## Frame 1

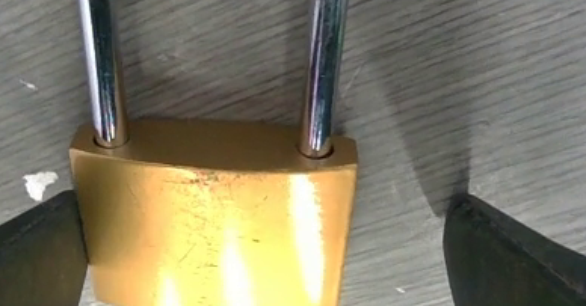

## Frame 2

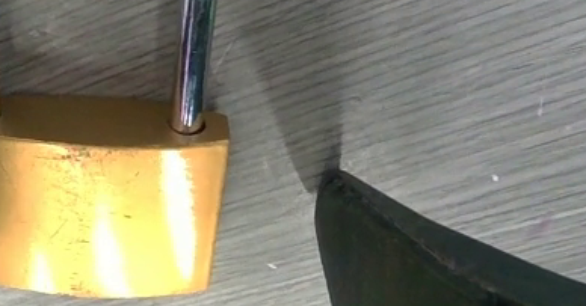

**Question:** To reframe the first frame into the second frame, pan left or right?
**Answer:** right

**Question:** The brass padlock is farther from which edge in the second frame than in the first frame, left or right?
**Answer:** right

